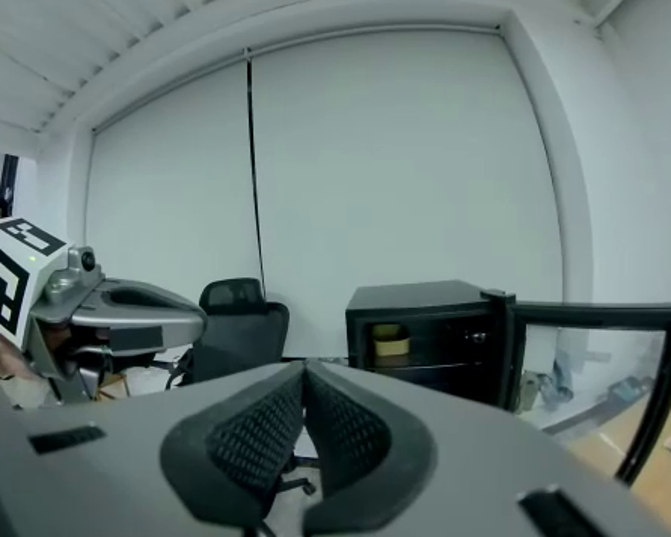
I'd like the distance from the camera to the fridge seen at (428,332). Answer in cm.
Answer:
76 cm.
Depth estimate for the spot at (136,388), please. Answer in cm.
Answer:
121 cm.
If you stretched a string from the spot at (177,171) straight to the fridge seen at (428,332), how long would it be in cm?
Answer:
173 cm.
Depth reading at the spot at (208,202) in cm?
Answer:
124 cm.
